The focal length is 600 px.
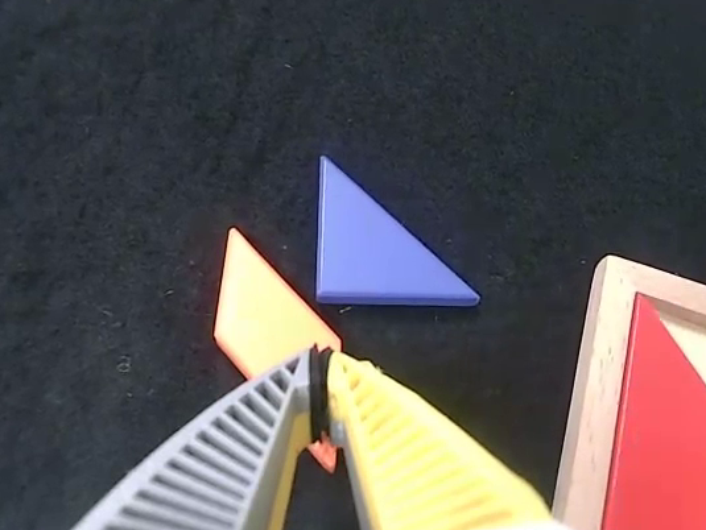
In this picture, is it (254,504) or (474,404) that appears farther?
(474,404)

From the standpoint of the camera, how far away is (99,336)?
176mm

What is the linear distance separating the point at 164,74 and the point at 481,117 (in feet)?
0.374

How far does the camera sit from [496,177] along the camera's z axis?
0.677ft

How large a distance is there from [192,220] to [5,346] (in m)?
0.064

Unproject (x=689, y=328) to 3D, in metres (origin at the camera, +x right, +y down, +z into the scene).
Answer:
(0.104, 0.020, 0.186)

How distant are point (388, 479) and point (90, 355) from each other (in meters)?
0.112

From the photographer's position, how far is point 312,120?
0.694 ft

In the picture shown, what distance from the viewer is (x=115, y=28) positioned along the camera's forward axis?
221 mm

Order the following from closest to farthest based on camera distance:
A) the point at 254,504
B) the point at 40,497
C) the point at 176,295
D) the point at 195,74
1. the point at 254,504
2. the point at 40,497
3. the point at 176,295
4. the point at 195,74

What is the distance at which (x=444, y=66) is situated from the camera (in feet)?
0.735

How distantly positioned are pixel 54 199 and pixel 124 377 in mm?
65

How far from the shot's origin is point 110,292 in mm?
182

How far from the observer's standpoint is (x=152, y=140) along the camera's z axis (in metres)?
0.205

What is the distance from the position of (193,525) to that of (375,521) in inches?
1.05

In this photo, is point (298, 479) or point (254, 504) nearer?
point (254, 504)

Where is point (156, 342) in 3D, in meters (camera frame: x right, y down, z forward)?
(-0.058, 0.023, 0.177)

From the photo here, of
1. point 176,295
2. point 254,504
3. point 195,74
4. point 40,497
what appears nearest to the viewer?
point 254,504

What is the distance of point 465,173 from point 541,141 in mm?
31

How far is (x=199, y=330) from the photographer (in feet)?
0.586

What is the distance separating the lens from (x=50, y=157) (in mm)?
199

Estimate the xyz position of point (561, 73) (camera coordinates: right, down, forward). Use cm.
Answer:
(7.7, -7.1, 22.5)

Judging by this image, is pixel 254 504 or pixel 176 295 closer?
pixel 254 504
